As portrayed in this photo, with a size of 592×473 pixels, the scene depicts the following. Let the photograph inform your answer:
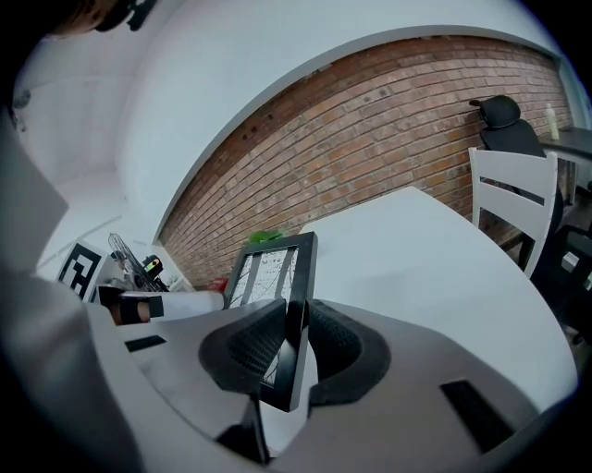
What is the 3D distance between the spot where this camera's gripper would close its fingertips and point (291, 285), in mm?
16

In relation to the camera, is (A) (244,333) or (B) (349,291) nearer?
(A) (244,333)

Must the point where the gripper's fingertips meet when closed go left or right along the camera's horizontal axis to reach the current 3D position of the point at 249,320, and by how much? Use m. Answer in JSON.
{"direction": "left", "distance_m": 0.020}

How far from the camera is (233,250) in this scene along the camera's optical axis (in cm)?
117.5

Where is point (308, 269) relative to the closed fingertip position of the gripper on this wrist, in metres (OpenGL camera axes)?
(0.017, 0.021, -0.016)

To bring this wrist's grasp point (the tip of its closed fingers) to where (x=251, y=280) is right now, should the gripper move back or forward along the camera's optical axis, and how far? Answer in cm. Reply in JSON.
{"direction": "forward", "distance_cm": 3.4}

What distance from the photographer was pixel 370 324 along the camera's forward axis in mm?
65

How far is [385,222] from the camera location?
1.343ft

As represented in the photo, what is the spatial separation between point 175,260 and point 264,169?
225.8 centimetres

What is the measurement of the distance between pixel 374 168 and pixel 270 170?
54.8 cm

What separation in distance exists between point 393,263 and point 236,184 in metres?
0.942

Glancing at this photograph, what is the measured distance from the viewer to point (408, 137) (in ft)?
1.535

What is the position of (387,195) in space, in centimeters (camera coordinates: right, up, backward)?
(42.8, 18.0, -58.7)

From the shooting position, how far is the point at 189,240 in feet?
4.588

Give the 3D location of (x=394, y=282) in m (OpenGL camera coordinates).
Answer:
(0.179, -0.090, -0.220)

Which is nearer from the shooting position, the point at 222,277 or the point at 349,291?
the point at 349,291

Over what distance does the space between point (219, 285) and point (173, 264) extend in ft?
4.983

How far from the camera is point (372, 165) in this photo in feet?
1.919

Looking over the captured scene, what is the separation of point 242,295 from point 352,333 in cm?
11.5

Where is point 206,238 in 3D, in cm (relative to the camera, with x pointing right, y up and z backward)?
(-88.7, -5.5, -124.6)

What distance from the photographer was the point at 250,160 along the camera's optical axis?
2.496 feet

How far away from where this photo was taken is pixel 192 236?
4.337ft

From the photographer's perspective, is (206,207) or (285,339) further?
(206,207)

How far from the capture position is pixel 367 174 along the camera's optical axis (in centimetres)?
60.9

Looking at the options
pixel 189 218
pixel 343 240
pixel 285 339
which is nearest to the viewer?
pixel 285 339

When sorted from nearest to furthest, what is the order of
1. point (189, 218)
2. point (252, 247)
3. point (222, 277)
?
point (252, 247) → point (189, 218) → point (222, 277)

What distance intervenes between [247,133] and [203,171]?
486 mm
